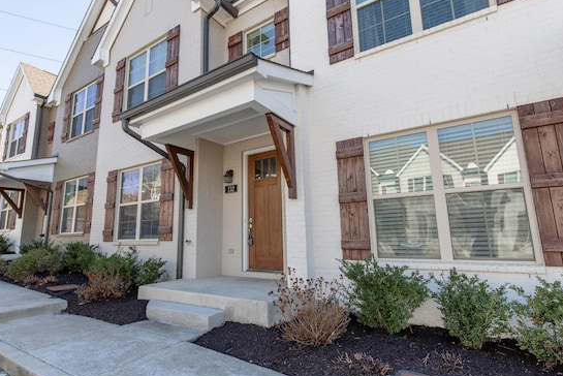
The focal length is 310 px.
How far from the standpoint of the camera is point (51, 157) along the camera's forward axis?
956 cm

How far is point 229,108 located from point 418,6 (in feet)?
9.63

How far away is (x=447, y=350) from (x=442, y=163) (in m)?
2.06

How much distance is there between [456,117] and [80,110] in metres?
10.3

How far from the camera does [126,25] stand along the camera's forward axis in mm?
7912

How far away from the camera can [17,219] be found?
10.6 m

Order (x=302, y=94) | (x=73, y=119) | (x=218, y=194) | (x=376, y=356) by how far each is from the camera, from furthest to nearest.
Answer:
(x=73, y=119), (x=218, y=194), (x=302, y=94), (x=376, y=356)

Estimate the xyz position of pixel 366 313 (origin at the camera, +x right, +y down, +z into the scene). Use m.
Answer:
(0.92, 1.37, 3.54)

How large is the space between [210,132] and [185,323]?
3.21 meters

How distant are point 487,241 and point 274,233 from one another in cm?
319

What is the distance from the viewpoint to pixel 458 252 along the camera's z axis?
377 centimetres

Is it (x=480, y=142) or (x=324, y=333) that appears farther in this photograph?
(x=480, y=142)

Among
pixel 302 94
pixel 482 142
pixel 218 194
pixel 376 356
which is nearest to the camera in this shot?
pixel 376 356

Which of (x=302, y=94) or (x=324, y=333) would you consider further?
(x=302, y=94)

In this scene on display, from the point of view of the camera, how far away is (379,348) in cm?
315

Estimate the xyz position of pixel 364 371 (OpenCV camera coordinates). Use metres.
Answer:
(0.67, 1.50, 2.66)

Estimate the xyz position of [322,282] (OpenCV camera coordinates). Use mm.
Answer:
(560, 1303, 4416)

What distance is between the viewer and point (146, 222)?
22.1 ft

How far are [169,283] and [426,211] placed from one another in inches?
158

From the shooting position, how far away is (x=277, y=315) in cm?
390

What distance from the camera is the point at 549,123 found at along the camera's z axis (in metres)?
3.36

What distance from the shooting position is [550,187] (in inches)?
130

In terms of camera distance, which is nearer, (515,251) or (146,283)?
(515,251)
